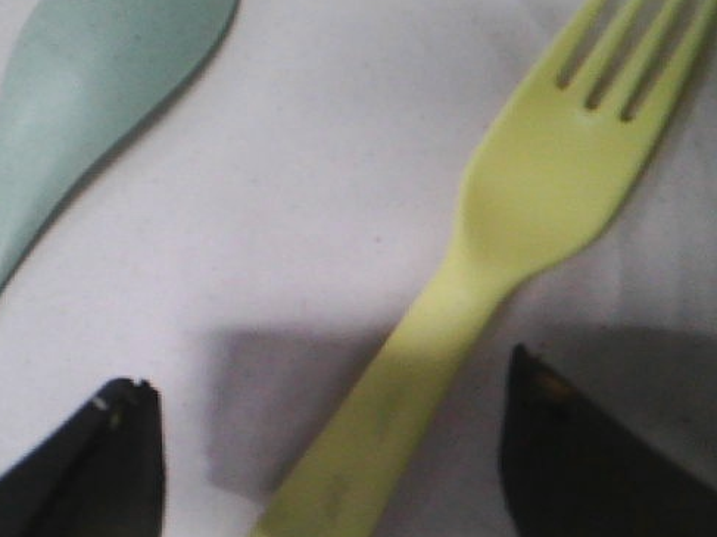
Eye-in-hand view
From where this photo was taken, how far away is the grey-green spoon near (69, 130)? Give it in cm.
14.5 centimeters
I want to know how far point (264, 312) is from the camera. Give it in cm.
14.6 centimeters
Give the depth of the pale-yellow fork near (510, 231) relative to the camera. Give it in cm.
12.9 centimeters
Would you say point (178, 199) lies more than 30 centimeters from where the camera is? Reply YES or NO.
NO
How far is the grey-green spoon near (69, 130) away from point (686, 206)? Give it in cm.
11.8 centimeters
